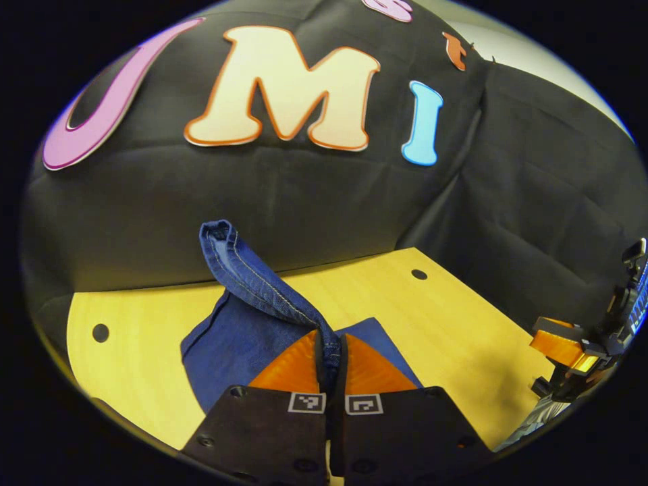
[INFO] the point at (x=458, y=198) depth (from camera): 763 millimeters
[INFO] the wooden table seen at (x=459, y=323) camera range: 423 millimeters
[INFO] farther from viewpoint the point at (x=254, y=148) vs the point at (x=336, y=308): The point at (x=336, y=308)
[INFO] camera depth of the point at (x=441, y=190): 744 millimeters
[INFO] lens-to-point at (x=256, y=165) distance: 330 millimeters
